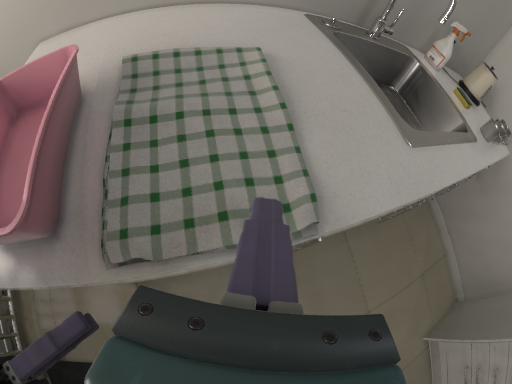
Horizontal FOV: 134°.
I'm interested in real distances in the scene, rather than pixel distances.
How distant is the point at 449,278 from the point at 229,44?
221.3 centimetres

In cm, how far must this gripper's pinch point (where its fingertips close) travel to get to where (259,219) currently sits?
3.9

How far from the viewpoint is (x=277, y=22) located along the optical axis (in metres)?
0.425

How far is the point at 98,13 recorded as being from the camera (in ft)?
1.066

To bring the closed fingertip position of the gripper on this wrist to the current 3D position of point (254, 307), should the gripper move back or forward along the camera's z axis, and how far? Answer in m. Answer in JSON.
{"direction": "back", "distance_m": 0.100}

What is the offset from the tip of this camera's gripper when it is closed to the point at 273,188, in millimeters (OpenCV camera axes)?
(10, -16, 65)

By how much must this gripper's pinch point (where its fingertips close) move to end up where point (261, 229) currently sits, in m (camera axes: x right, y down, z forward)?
(-0.005, 0.009, -0.046)

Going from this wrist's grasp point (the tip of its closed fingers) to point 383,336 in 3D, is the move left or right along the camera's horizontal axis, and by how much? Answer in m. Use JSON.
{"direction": "right", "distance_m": 0.030}

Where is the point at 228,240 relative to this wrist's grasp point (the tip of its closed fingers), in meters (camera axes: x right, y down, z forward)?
(-0.034, 0.032, 0.030)

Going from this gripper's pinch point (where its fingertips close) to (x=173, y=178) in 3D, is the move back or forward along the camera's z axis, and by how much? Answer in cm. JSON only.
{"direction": "forward", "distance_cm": 4.8}

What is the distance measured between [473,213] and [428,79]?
4.175 ft

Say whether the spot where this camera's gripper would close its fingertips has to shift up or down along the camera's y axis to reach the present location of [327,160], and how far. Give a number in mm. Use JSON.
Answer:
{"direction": "up", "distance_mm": 53}

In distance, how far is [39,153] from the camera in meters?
0.129

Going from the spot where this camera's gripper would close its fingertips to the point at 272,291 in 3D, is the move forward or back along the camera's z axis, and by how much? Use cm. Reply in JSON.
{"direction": "back", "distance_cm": 9.0}

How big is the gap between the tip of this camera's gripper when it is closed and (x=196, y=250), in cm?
7.8

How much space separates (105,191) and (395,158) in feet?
1.323

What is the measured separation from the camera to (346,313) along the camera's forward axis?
104.8 cm

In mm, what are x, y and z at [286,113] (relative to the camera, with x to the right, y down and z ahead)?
(40, -102, 271)

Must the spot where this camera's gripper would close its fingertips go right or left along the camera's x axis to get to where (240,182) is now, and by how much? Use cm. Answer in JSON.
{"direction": "left", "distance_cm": 2.4}

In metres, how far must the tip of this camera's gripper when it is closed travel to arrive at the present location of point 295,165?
0.094
